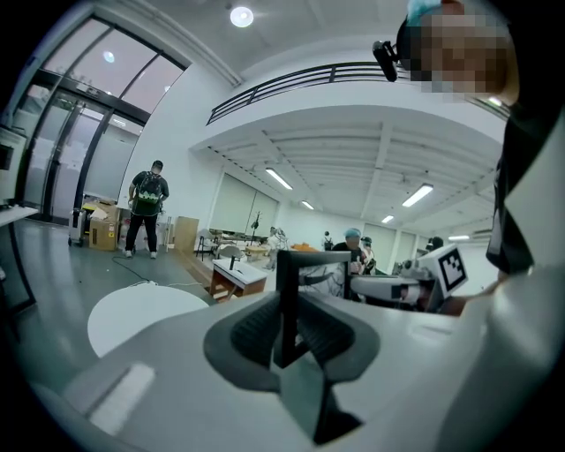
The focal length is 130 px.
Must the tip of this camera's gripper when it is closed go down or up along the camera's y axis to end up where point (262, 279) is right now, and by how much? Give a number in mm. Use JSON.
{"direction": "down", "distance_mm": 590}

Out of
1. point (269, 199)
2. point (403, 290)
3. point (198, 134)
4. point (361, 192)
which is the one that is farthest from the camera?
point (269, 199)

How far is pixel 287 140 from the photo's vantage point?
215.2 centimetres

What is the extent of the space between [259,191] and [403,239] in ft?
20.600

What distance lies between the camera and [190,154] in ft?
8.627

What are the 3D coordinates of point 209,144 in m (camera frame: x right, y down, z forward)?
(-1.614, -1.685, 2.282)

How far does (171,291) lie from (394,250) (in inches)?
254.28

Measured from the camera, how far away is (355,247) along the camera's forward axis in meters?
1.544

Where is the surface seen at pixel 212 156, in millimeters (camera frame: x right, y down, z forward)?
(-2078, -1902, 3158)

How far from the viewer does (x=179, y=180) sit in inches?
102.11

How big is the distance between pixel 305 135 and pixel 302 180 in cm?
193.9

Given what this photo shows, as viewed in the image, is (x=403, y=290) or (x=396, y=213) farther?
(x=396, y=213)

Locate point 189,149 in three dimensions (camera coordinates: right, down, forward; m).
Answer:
(-2.403, -1.859, 2.567)

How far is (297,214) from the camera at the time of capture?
5.456 metres

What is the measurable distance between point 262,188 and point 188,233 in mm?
3248

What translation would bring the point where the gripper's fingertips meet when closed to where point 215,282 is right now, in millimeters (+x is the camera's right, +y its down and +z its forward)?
(-959, 714, 1453)

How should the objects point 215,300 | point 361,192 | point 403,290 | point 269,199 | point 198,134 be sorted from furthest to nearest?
point 269,199 > point 361,192 > point 198,134 > point 215,300 > point 403,290

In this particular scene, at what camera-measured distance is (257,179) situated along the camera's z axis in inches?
192.96

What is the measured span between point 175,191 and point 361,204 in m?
5.693

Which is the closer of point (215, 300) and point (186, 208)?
point (215, 300)

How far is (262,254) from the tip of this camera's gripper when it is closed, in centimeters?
490.8

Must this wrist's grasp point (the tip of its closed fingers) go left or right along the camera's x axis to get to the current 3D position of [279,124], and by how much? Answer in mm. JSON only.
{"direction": "left", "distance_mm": 113}

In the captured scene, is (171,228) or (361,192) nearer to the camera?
(171,228)

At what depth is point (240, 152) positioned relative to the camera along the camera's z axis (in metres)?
2.946

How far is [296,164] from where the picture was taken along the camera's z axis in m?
3.006

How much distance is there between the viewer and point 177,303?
45.9cm

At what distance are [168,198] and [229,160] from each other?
2032 mm
